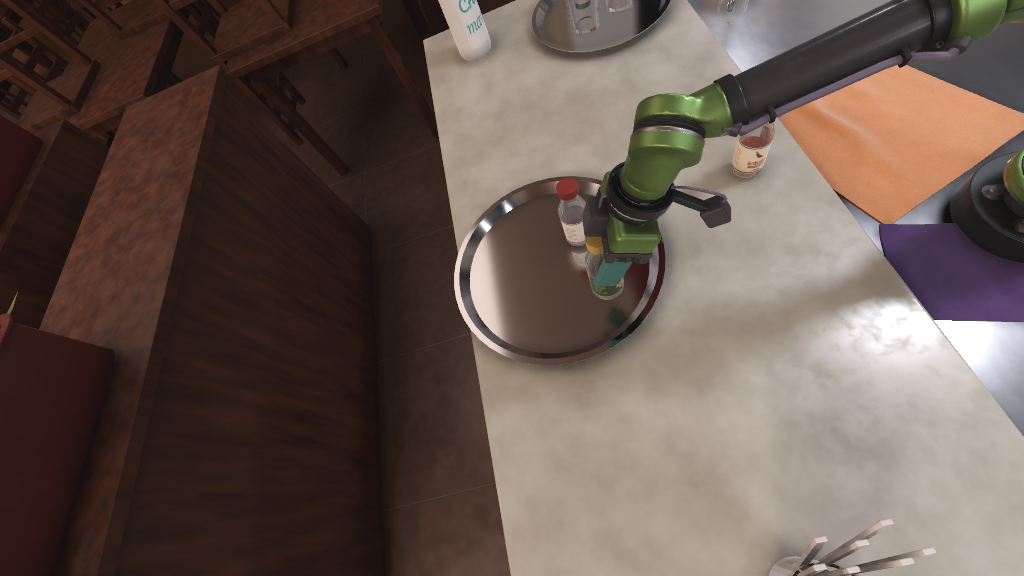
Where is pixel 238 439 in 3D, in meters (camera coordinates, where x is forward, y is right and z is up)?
(1.082, -0.713, -0.395)

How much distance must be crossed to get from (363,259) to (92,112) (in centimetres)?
152.0

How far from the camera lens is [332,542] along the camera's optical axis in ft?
4.212

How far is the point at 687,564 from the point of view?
51.1 centimetres

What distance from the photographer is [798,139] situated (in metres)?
0.757

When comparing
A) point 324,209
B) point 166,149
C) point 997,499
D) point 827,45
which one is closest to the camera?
point 827,45

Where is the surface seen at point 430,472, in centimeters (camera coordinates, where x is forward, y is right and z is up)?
(158.8, -31.2, -70.6)

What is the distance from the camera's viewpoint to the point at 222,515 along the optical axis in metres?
0.980

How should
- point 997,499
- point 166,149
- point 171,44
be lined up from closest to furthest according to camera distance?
point 997,499, point 166,149, point 171,44

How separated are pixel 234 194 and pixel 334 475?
0.976 metres

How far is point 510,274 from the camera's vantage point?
75.8 centimetres

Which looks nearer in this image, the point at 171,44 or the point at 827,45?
the point at 827,45

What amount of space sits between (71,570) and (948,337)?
1.443m

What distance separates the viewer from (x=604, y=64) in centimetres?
92.9

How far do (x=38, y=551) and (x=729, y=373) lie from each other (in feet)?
3.903

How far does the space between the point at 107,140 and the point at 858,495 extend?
377.3cm

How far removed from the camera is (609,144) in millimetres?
827

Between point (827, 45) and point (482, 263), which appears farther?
point (482, 263)

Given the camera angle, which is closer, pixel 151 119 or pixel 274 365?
pixel 274 365

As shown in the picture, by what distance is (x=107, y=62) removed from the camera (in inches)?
89.68

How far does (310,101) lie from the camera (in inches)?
115.85

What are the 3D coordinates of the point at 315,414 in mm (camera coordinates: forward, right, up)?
(1385, -656, -422)

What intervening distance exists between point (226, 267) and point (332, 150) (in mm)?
1384
